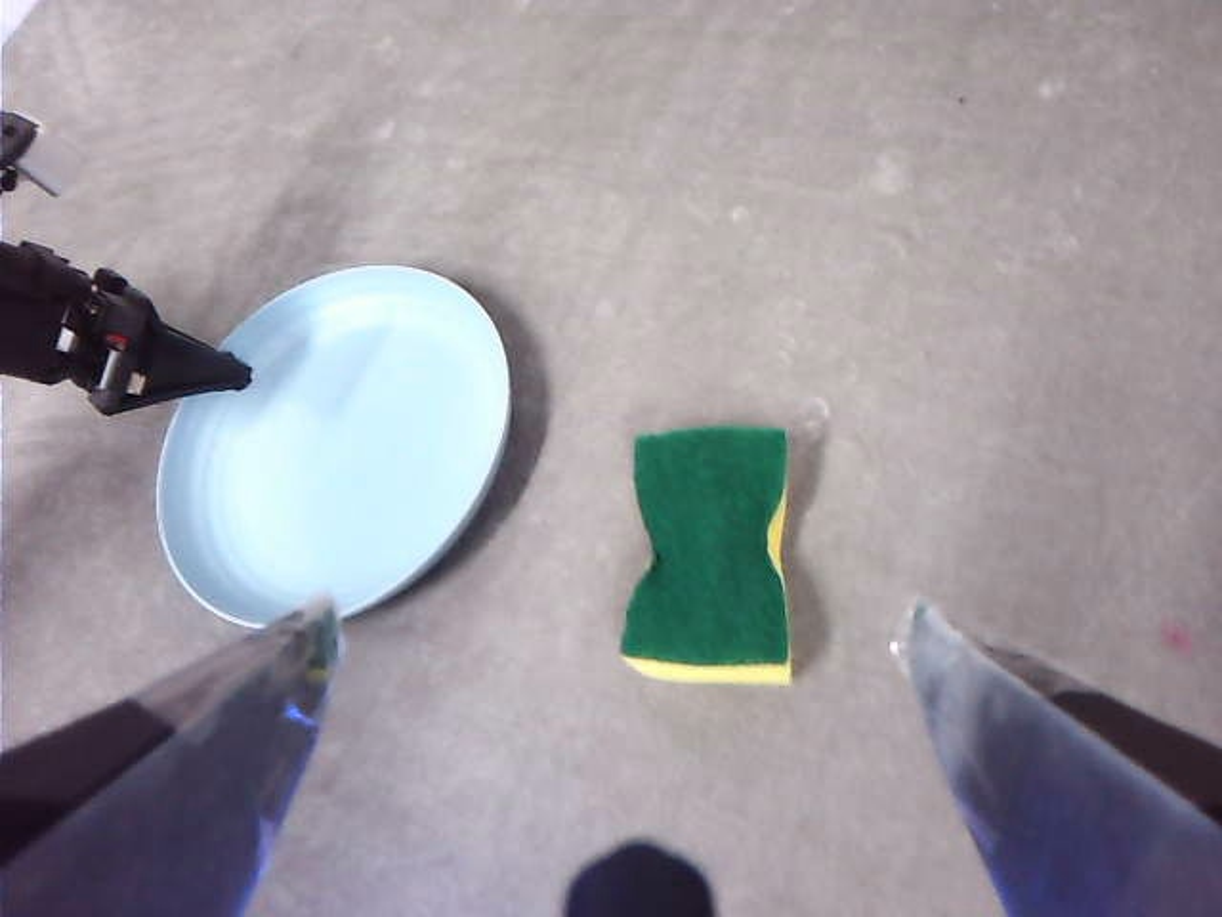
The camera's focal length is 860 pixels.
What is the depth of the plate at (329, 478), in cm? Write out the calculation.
Actual span ≈ 19.7 cm
Edge pixels: (221, 613), (449, 281)
Apparent span = √((449 − 221)² + (613 − 281)²) = 403 px
Distance from the camera = focal length × actual span ÷ apparent span = 860 × 19.7 ÷ 403 = 42.0 cm
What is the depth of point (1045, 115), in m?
0.417
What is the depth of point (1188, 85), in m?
0.401
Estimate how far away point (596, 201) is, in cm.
48.0
